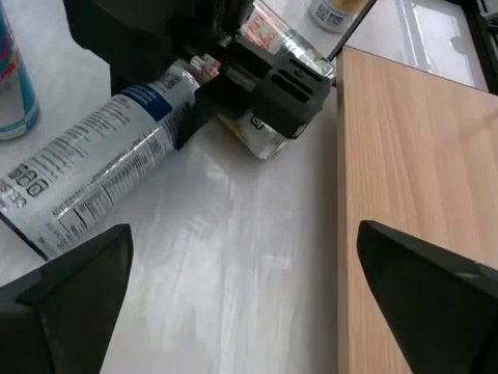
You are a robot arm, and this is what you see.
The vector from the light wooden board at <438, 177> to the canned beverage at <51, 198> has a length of 29.3 centimetres.
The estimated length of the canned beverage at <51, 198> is 15.6 centimetres.
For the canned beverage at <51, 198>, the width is 5.1 centimetres.
